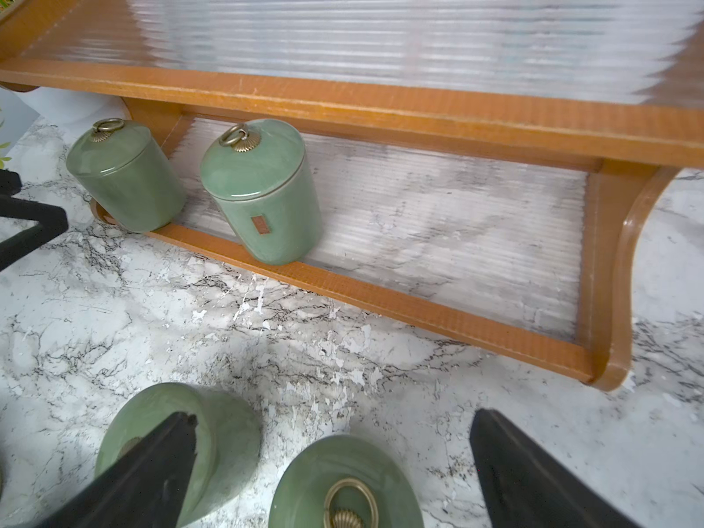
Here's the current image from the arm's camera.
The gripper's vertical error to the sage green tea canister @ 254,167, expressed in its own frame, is 5 cm up.
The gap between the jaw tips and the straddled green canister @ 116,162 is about 27 cm.
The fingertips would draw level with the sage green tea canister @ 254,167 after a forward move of 14 cm.
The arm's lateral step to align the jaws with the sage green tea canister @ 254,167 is 5 cm left.
